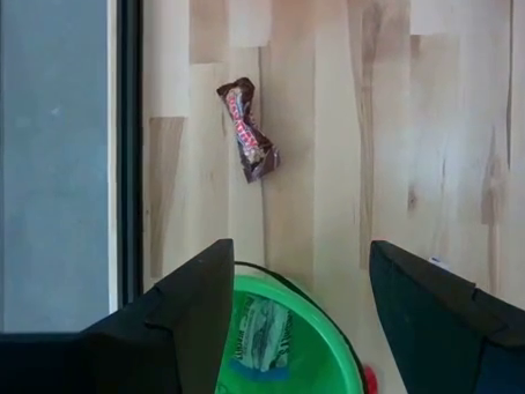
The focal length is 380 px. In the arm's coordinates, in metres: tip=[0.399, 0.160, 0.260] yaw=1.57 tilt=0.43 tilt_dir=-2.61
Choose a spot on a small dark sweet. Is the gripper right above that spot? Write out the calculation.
Small dark sweet: pixel (259, 153)
Spot straight below the gripper: (342, 216)
Gap right in the image ~ -0.075 m
Gap up in the image ~ 0.061 m
Image right, in the arm's axes = (cos(yaw), sin(yaw)) = (cos(1.57), sin(1.57)) = (0.001, 1.000)
Image up, in the arm's axes = (-sin(yaw), cos(yaw)) = (-1.000, 0.001)
Move = gap right * image right + gap up * image up = -0.075 * (0.001, 1.000) + 0.061 * (-1.000, 0.001) = (-0.061, -0.075) m
New position = tip + move = (0.399, 0.160) + (-0.061, -0.075) = (0.338, 0.085) m
Length of the move = sqrt((-0.061)**2 + (-0.075)**2) = 0.097 m
Lined up (within 0.02 m)? 0.097 >= 0.02, so no
